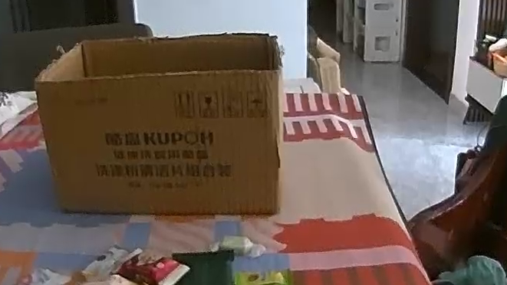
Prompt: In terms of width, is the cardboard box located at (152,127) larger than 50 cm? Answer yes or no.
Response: No.

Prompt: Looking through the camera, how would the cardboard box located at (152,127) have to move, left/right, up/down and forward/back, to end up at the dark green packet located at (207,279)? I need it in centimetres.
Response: Right: 5.3 cm, down: 12.5 cm and back: 5.9 cm.

